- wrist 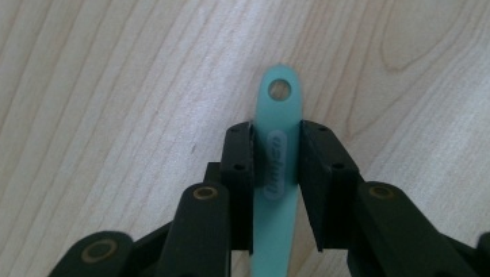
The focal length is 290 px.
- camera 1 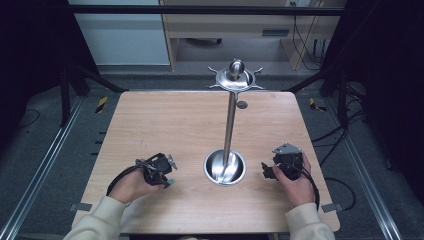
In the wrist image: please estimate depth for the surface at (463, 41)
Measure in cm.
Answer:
10.2
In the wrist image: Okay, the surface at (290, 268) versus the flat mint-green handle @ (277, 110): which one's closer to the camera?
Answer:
flat mint-green handle @ (277, 110)
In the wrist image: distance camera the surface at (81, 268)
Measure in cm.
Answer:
5.4
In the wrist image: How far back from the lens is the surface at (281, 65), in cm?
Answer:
10.5
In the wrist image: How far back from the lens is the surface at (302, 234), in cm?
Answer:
10.8
